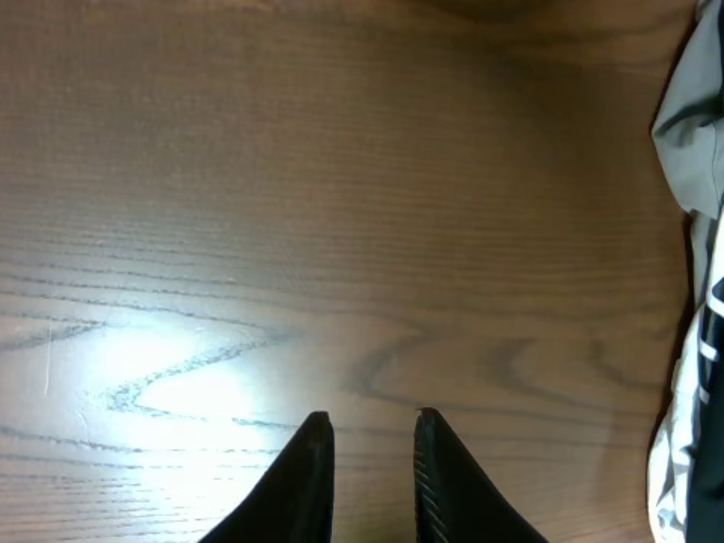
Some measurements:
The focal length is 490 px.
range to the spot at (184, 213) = 27.5 centimetres.
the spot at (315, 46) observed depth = 26.9 centimetres.
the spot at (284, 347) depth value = 30.2 centimetres.
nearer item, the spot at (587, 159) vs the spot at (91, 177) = The spot at (91, 177).
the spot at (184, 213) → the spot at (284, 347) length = 9.8 centimetres.
